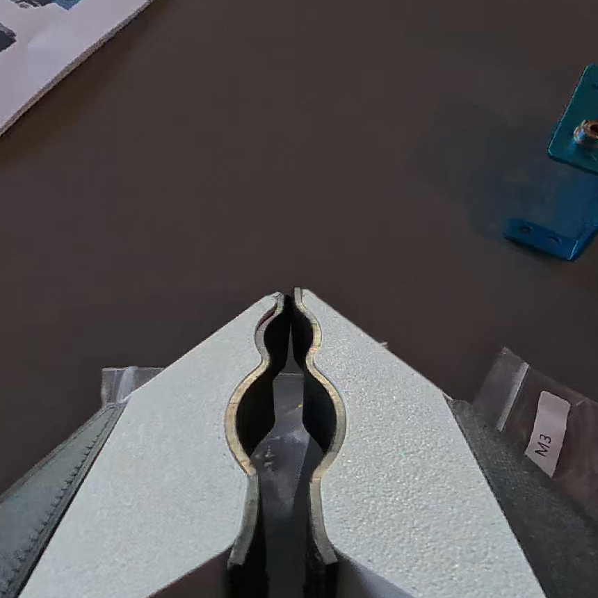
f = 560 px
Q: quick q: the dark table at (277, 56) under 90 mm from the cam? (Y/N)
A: N
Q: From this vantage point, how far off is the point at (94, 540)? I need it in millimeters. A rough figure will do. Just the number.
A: 70
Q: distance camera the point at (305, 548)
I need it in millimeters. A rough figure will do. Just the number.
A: 145
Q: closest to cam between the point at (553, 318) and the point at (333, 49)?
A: point at (553, 318)
